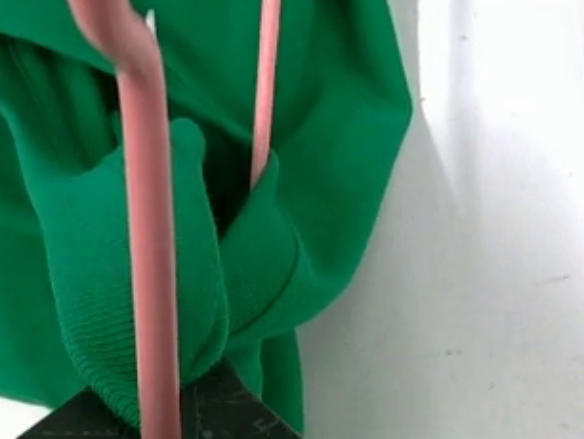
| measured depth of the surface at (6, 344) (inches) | 12.0 |
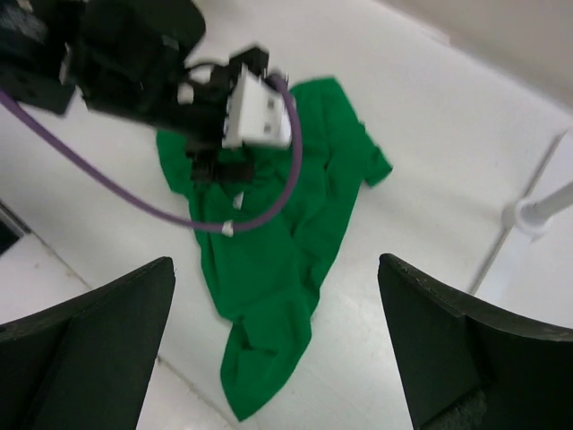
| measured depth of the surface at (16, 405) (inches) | 2.5 |
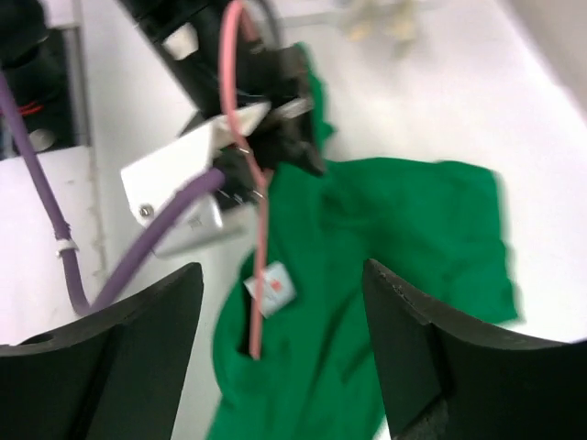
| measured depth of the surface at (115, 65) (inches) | 19.3 |
